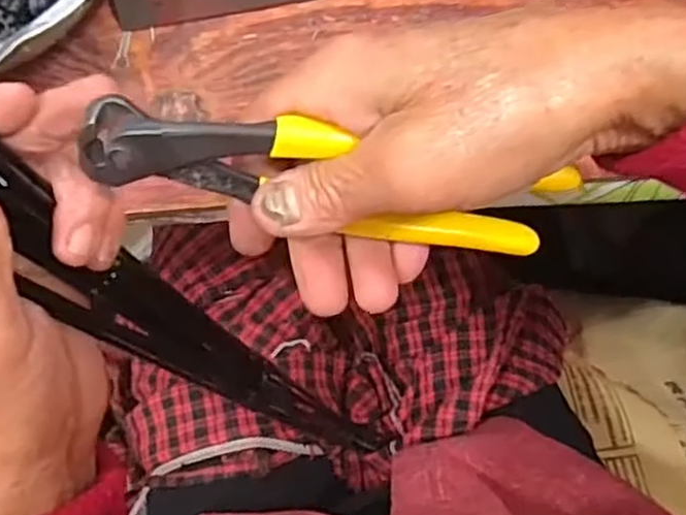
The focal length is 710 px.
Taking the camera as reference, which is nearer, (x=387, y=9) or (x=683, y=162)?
(x=683, y=162)

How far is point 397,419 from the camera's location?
578mm

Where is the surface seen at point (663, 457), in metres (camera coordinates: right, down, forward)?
(0.390, 0.241, 0.905)

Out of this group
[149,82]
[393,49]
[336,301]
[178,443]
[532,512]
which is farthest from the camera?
[178,443]

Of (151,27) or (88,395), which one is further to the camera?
(151,27)

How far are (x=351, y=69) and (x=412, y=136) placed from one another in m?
0.03

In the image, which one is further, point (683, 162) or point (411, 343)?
point (411, 343)

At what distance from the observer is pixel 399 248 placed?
0.27m

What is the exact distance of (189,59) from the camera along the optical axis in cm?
41.7

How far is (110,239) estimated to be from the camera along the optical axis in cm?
26.6

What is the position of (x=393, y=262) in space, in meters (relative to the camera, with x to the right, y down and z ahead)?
(0.018, 0.001, 0.265)

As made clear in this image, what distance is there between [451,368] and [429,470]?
118mm

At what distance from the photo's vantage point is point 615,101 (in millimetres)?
190

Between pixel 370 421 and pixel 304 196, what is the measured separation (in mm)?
384

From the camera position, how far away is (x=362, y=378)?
0.60 m

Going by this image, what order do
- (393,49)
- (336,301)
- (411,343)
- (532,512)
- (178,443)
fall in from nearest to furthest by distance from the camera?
1. (393,49)
2. (336,301)
3. (532,512)
4. (178,443)
5. (411,343)

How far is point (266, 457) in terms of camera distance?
0.54m

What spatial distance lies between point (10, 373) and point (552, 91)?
18.3cm

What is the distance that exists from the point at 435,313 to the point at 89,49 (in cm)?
35.9

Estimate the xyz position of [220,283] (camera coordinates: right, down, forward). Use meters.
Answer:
(-0.068, 0.013, 0.393)

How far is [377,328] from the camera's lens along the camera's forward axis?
65.6 cm

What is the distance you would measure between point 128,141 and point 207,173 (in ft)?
0.10

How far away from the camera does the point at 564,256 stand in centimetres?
124.5
